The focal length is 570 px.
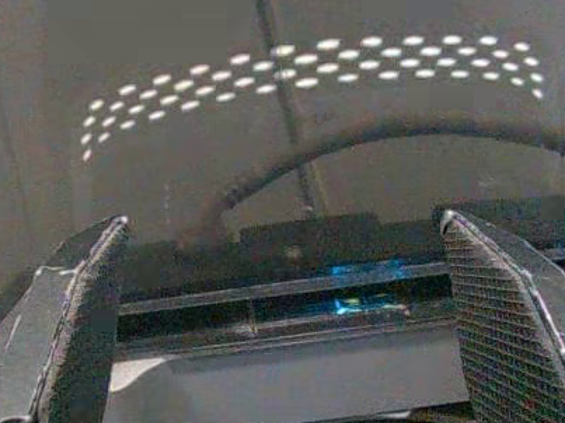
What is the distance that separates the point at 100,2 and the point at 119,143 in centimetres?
7.7

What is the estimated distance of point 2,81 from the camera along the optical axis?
299mm

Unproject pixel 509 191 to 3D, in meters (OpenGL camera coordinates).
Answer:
(0.140, 0.012, -0.367)

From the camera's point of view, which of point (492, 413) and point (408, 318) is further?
point (408, 318)

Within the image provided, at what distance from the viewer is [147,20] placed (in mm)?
300

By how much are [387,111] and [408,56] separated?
0.032m

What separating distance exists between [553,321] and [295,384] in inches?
11.90

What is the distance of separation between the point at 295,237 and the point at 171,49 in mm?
138

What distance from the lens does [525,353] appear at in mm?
82

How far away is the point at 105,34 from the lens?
0.982 ft

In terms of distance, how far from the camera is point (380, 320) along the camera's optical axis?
36.1 cm

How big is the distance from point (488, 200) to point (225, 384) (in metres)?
0.202

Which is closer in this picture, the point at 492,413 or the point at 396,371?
the point at 492,413

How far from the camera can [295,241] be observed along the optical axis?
367mm

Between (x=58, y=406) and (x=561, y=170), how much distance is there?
14.09 inches

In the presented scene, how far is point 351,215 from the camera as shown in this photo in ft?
1.194

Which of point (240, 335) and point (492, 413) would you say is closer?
point (492, 413)

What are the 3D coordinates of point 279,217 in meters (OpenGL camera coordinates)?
(-0.003, -0.004, -0.358)

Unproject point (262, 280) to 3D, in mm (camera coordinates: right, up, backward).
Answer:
(-14, -45, -370)

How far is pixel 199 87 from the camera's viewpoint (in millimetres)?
318

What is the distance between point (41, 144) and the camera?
0.313 metres
